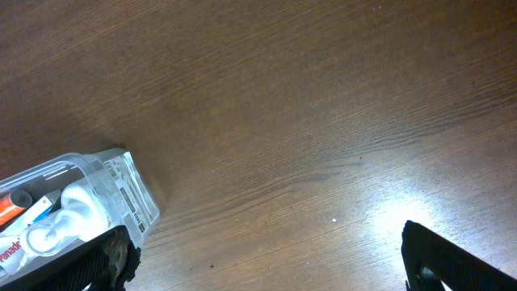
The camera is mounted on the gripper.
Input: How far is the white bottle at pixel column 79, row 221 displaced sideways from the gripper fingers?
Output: 16.6 centimeters to the left.
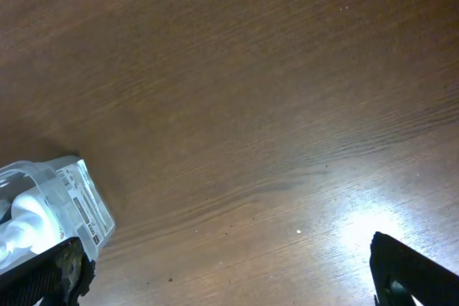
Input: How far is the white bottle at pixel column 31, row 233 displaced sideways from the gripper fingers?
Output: 16.7 centimeters to the left.
